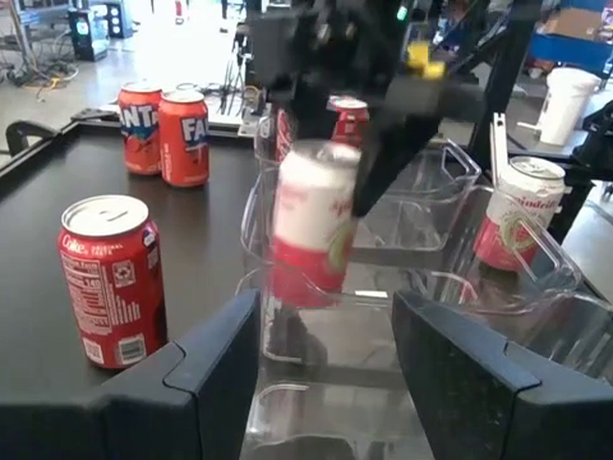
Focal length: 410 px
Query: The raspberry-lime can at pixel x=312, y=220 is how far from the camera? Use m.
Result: 0.275 m
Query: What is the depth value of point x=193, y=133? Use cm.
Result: 56.1 cm
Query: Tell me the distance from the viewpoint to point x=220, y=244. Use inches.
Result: 18.8 in
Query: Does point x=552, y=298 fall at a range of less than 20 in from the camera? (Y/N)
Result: Y
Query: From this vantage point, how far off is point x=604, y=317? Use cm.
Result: 27.3 cm
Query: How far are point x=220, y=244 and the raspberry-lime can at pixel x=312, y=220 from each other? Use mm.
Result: 230 mm
